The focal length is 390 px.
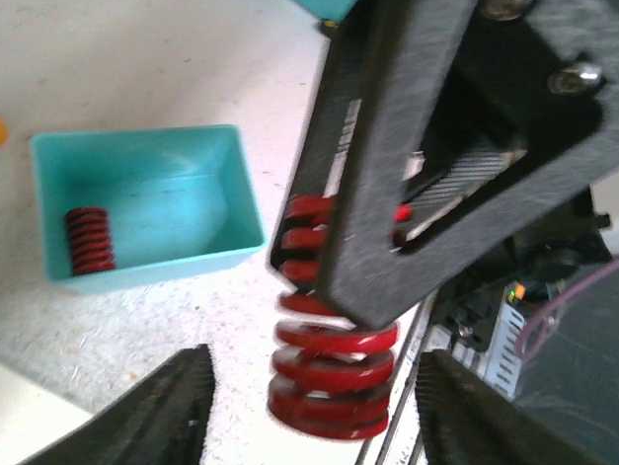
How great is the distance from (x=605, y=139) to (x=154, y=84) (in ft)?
1.311

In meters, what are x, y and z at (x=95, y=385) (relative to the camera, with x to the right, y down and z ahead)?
(-0.159, 0.113, 0.284)

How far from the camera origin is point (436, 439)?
8.1 centimetres

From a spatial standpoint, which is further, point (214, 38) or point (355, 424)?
point (214, 38)

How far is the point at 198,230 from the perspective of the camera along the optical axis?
348 mm

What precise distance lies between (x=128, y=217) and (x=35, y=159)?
0.087m

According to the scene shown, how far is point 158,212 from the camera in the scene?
13.43 inches

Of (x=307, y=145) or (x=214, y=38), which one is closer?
(x=307, y=145)

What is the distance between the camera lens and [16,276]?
0.292 m

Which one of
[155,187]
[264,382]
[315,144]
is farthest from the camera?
[155,187]

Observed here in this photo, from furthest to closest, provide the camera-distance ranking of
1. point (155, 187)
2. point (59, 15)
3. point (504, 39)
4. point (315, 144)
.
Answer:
point (59, 15) → point (155, 187) → point (315, 144) → point (504, 39)

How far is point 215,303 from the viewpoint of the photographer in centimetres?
33.2

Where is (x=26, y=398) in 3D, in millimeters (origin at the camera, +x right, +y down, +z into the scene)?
(-190, 111, 257)

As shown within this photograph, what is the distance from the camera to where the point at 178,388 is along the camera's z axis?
0.234 ft

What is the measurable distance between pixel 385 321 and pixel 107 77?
1.309 feet

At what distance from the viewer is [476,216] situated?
0.253ft

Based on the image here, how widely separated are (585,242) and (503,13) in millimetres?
296

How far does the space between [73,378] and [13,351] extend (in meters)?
0.045

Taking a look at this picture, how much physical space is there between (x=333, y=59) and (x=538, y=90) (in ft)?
0.186

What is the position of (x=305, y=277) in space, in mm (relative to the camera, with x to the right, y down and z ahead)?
(-1, 10, 88)

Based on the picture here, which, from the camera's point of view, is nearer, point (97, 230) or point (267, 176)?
point (97, 230)

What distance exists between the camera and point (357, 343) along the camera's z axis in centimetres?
8.2

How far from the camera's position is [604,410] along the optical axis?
41.8 cm
